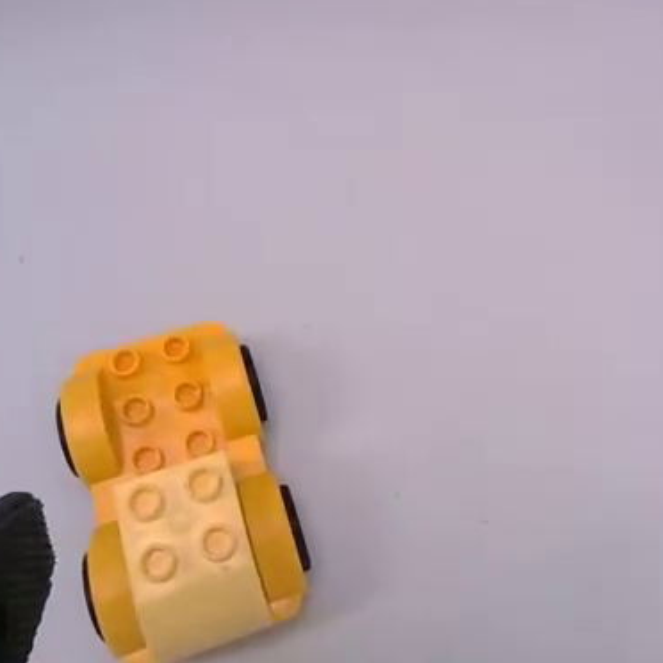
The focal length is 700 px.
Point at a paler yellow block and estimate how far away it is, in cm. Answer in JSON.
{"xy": [191, 526], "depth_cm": 18.5}
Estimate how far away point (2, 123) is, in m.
0.282
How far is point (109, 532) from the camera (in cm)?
19.1
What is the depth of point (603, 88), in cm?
31.9
